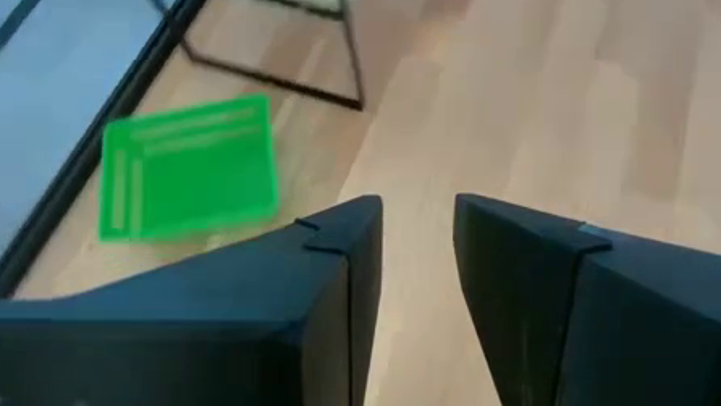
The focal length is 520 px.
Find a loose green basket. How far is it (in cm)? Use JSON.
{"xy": [189, 169], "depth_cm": 51.2}
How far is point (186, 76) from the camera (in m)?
0.569
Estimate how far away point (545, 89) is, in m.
0.526
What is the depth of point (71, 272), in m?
0.477
